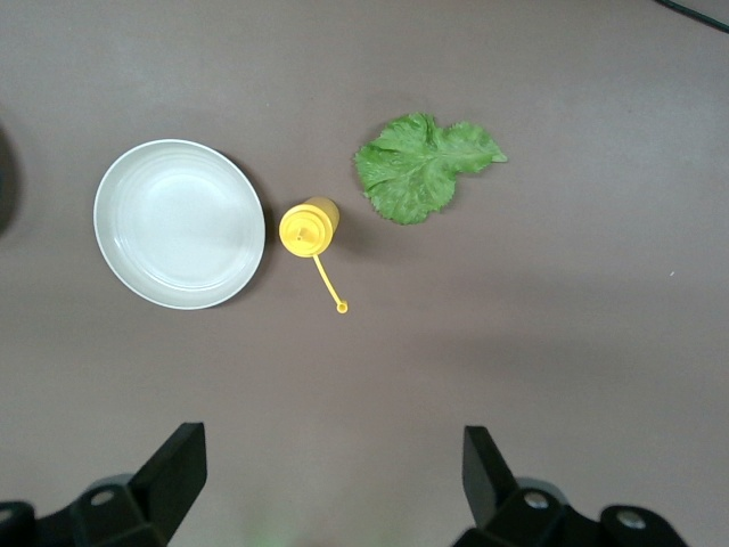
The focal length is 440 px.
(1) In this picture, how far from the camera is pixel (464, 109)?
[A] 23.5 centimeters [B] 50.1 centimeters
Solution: B
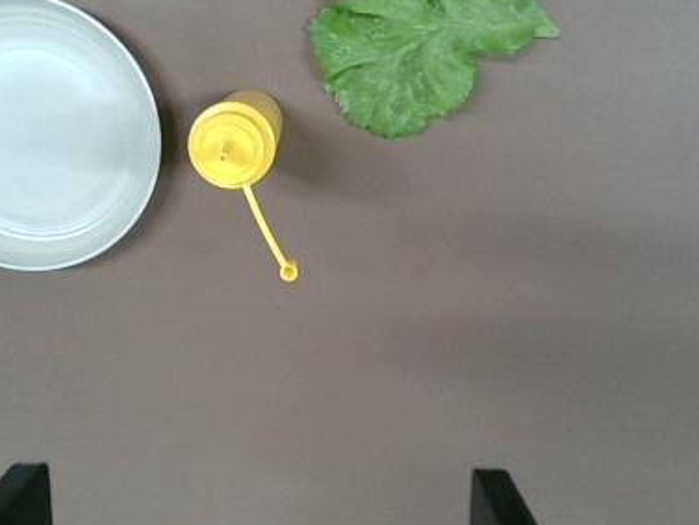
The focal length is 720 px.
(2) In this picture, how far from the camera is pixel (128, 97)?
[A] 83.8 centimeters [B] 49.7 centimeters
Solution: B
